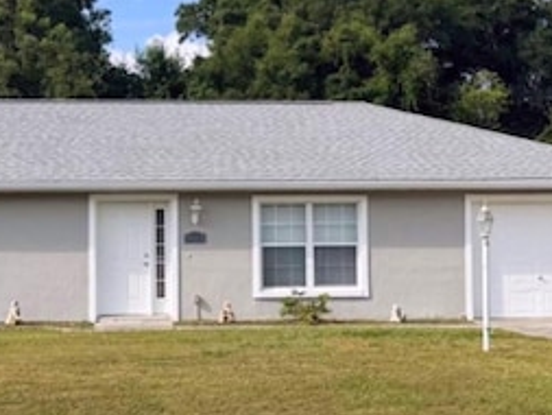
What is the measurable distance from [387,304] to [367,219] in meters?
1.42

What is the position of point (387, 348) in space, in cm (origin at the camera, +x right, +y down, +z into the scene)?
(133, 170, 1287)

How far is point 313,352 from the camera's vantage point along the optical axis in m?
12.4

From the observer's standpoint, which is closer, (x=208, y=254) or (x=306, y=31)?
(x=208, y=254)

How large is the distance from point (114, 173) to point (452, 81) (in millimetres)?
25301

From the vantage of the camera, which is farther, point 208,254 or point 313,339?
point 208,254

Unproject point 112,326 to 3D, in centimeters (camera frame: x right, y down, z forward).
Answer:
(-250, 182, 1585)

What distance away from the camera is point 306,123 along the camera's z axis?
20.8m

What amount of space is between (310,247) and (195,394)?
24.9ft

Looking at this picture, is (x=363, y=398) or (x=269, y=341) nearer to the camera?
(x=363, y=398)

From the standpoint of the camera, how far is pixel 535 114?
41.4 metres

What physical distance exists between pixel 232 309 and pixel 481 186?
447 cm

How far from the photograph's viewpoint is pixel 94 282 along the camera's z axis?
1659 centimetres

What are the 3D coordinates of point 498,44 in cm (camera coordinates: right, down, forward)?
(861, -634, 4141)

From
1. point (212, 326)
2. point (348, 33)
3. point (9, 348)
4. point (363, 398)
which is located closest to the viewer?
point (363, 398)

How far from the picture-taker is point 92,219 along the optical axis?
54.6 feet

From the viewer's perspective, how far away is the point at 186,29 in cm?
4264

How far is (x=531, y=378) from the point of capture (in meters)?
10.8

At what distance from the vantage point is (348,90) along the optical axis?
34220 millimetres

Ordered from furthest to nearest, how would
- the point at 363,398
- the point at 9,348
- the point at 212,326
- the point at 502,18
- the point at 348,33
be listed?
the point at 502,18
the point at 348,33
the point at 212,326
the point at 9,348
the point at 363,398

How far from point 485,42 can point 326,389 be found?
108ft

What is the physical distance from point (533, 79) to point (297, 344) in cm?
3039

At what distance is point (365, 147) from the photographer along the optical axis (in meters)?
18.9
